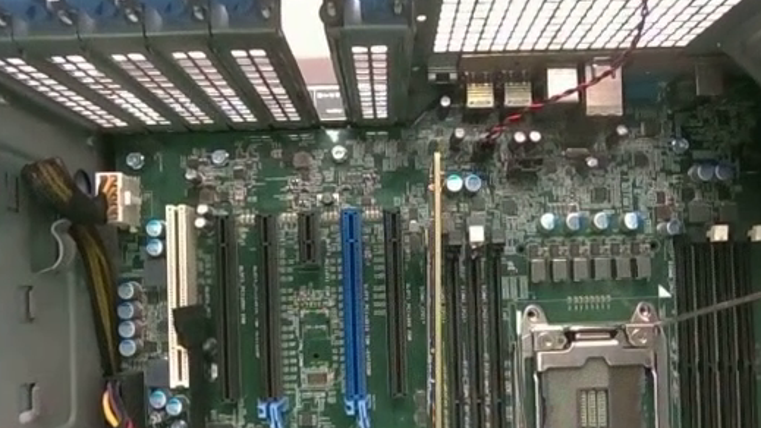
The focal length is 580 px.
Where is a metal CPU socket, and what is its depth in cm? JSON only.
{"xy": [590, 405], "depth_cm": 28.1}
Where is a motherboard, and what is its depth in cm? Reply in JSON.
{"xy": [302, 339], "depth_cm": 28.2}
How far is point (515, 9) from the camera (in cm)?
21.2
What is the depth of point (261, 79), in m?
0.22
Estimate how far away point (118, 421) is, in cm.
24.2
